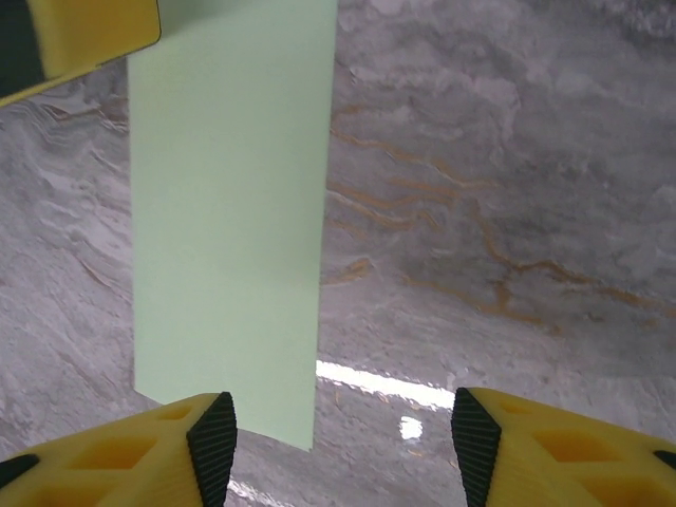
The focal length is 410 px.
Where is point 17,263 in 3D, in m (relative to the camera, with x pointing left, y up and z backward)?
(0.184, -0.005, -0.233)

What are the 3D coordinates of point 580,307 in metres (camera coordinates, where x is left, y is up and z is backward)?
(-0.067, -0.015, -0.114)

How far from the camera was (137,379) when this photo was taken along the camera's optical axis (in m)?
0.200

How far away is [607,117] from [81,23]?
0.137 m

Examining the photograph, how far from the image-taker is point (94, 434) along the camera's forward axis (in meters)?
0.070

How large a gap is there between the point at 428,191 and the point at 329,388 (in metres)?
0.080

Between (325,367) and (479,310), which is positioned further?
(325,367)

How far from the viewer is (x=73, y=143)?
0.199 m

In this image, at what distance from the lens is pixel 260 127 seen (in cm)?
15.2

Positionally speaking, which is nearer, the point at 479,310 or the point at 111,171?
the point at 479,310

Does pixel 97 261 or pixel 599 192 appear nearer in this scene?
pixel 599 192

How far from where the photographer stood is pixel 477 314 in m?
0.126

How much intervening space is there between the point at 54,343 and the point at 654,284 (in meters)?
0.273

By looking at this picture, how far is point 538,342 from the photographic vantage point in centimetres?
12.0

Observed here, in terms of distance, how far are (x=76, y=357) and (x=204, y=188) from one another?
0.131m

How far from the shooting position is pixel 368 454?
0.149m

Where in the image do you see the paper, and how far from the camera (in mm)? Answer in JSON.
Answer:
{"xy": [228, 210], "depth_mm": 163}

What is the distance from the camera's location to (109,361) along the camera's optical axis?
0.208 metres
